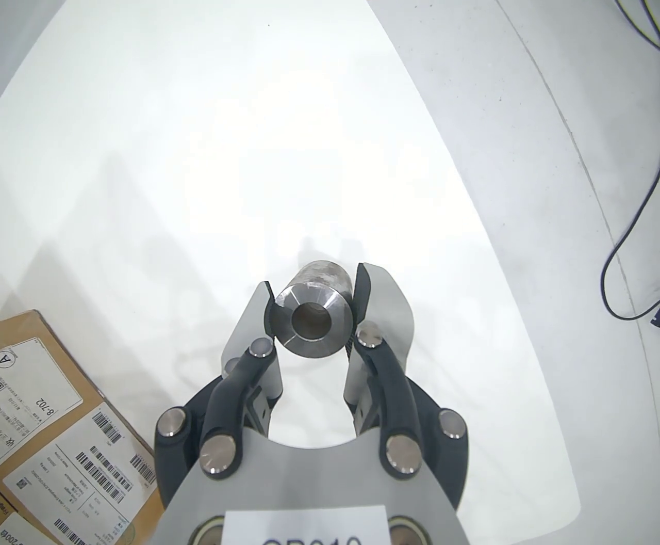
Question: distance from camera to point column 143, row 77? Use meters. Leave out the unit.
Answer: 0.151

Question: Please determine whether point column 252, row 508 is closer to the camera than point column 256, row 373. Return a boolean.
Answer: true

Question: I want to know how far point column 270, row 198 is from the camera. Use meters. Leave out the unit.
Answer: 0.162

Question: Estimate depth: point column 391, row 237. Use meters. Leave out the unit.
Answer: 0.158

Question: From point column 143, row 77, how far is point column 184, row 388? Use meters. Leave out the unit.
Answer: 0.237

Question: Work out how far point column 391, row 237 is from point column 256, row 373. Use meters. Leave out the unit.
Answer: 0.115

